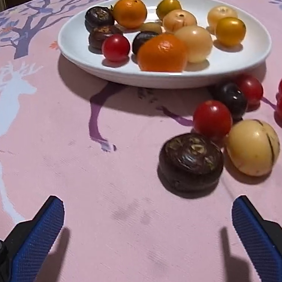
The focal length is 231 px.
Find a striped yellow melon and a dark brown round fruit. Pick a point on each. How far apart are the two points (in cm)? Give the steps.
Striped yellow melon: at (253, 146), depth ≈ 13.5 cm
Dark brown round fruit: at (191, 161), depth ≈ 13.8 cm
Gap in the image plane ≈ 4.1 cm
Depth gap = 13.8 − 13.5 = 0.3 cm
Distance = √(gap in the image plane² + depth gap²) = √(4.1² + 0.3²) = 4.1 cm
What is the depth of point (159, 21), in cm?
31.3
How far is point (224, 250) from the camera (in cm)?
12.0
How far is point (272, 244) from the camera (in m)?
0.07
